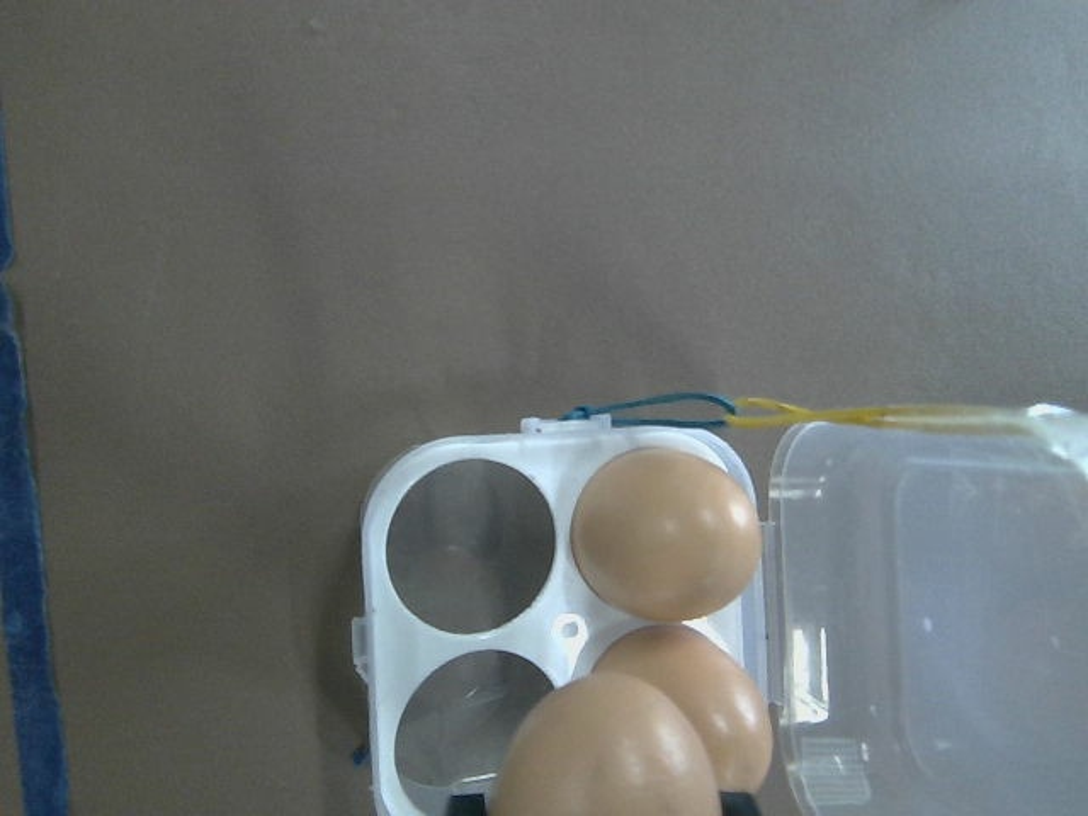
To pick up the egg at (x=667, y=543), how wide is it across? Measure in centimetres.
Somewhere near 4.6 centimetres.

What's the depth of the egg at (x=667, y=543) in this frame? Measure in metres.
That's 0.185 metres.

